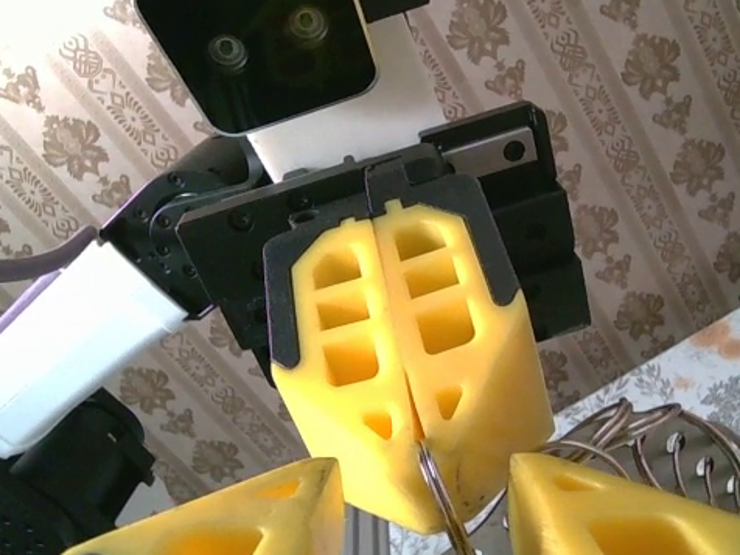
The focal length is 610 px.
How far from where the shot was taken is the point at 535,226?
16.5 cm

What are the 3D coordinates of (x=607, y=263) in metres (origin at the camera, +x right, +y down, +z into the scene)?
(0.290, -0.017, 0.721)

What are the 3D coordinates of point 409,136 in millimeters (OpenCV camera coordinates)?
(11, -40, 169)

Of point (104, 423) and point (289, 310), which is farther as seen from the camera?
point (104, 423)

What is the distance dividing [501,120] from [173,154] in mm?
565

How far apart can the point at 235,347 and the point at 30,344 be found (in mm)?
443

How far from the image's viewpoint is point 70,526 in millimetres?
382

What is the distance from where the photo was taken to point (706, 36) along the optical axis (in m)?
0.615

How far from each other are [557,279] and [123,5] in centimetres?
59.0

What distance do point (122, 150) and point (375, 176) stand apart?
1.928 feet

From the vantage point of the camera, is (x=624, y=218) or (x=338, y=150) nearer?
(x=338, y=150)

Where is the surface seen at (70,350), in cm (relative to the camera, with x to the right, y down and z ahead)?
(-14.9, 3.6, 31.5)

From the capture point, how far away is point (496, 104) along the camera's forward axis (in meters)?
0.645

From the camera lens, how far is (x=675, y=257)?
719 mm

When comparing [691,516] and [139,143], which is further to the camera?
[139,143]

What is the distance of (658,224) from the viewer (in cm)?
70.2

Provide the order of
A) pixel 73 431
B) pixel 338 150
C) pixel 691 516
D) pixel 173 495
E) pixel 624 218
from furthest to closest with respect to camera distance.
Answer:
pixel 173 495
pixel 624 218
pixel 73 431
pixel 338 150
pixel 691 516

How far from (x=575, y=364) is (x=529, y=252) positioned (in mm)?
660

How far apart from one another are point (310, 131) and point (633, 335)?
2.312 feet

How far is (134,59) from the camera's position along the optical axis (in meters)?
0.624

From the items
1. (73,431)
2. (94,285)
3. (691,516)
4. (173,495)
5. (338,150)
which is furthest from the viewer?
(173,495)

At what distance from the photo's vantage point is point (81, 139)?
655mm

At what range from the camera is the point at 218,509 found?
0.249 ft
